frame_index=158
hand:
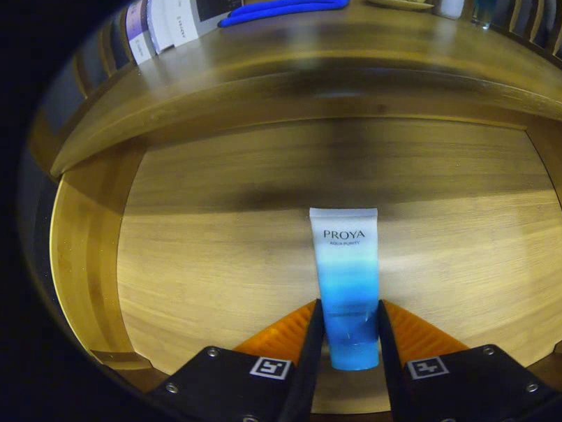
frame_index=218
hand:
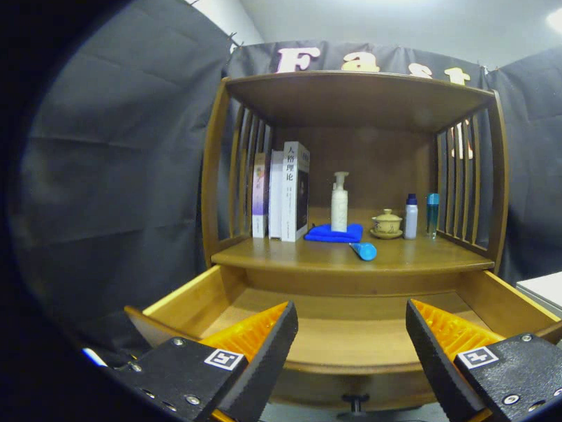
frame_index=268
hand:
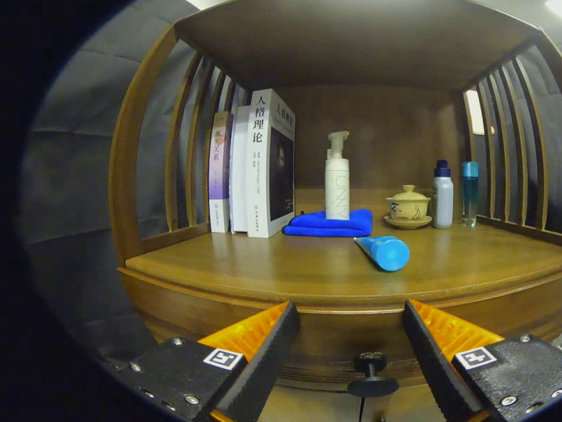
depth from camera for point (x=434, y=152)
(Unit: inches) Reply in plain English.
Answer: The depth of point (x=434, y=152) is 15.9 in.
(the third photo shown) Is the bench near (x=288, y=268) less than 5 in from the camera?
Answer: no
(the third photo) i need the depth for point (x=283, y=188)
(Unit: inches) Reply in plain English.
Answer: Point (x=283, y=188) appears at a camera distance of 16.9 in.
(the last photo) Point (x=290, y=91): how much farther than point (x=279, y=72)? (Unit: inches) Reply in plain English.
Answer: Point (x=290, y=91) sits deeper in the scene than point (x=279, y=72), by 3.0 in.
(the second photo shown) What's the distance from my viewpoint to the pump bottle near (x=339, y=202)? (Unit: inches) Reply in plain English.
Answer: The camera is separated from the pump bottle near (x=339, y=202) by 22.6 in.
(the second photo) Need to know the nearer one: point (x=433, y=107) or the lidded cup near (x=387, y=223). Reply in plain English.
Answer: In the depth comparison of point (x=433, y=107) and the lidded cup near (x=387, y=223), the closer one is point (x=433, y=107).
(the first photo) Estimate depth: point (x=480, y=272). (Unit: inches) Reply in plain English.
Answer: The picture puts point (x=480, y=272) at a depth of 4.4 in.
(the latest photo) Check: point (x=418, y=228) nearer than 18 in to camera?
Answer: yes
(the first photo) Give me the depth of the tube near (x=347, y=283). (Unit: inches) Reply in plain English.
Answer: The range from the camera to the tube near (x=347, y=283) is 4.9 in.
